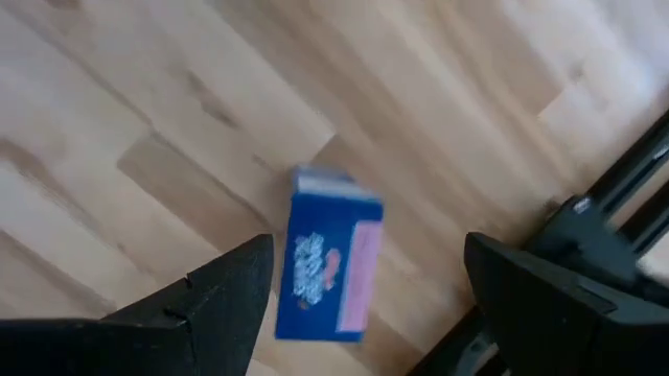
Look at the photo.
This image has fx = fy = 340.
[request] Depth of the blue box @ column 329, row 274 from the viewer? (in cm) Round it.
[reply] It's about 16 cm away.
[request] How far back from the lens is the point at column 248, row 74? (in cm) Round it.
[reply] Roughly 25 cm.
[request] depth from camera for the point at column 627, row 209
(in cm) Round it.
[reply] 30 cm or so.
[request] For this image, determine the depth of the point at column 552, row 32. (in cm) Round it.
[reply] That's 28 cm.
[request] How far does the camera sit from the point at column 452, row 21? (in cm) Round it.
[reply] Roughly 26 cm from the viewpoint.
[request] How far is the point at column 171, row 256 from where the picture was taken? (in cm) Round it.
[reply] The depth is 26 cm.
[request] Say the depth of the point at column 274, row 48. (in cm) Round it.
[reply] Approximately 25 cm.
